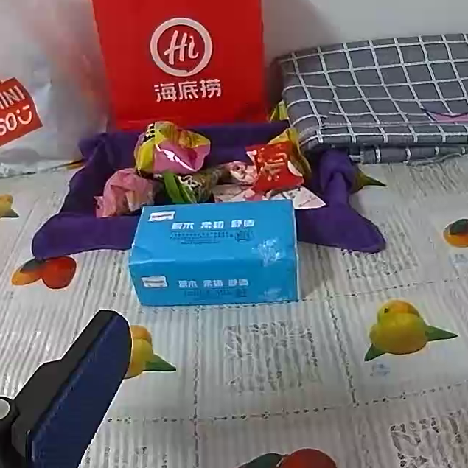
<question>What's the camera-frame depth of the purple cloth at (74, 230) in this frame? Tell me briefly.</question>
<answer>Approximately 459 millimetres.</answer>
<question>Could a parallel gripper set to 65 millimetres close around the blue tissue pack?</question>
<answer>no</answer>
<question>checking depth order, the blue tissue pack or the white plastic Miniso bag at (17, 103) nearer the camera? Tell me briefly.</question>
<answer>That's the blue tissue pack.</answer>
